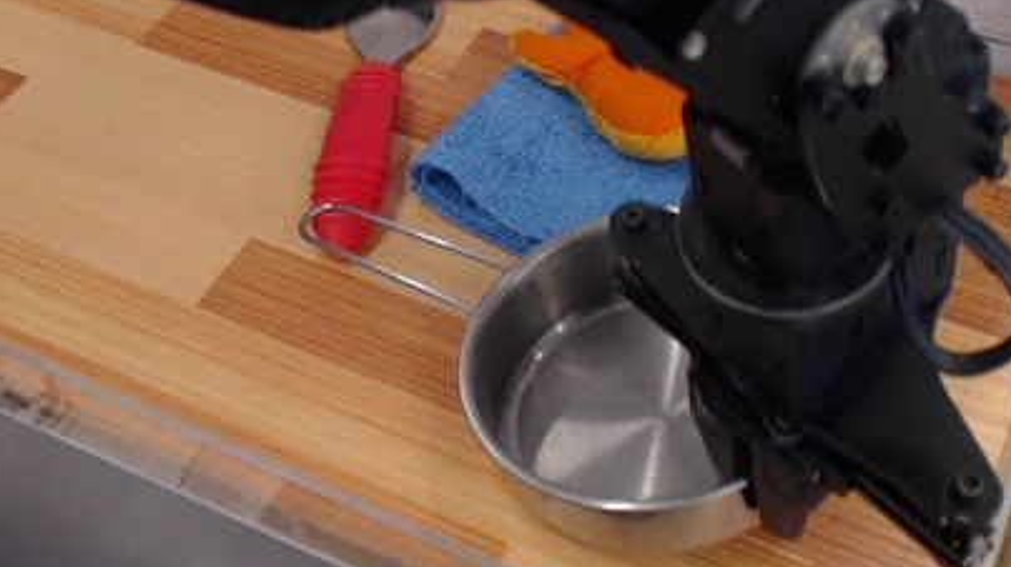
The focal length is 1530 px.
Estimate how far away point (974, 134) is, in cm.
25.0
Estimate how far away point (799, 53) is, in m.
0.214
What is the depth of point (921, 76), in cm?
22.7
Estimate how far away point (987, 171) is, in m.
0.263
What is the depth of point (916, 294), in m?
0.307
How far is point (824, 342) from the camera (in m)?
0.288
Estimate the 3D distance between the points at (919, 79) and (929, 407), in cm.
9.9
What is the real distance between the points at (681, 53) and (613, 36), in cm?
1.0
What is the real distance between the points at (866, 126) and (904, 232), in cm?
3.9
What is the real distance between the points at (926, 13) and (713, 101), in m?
0.035
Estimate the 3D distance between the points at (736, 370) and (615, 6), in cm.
13.9
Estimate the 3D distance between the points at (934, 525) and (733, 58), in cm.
14.4
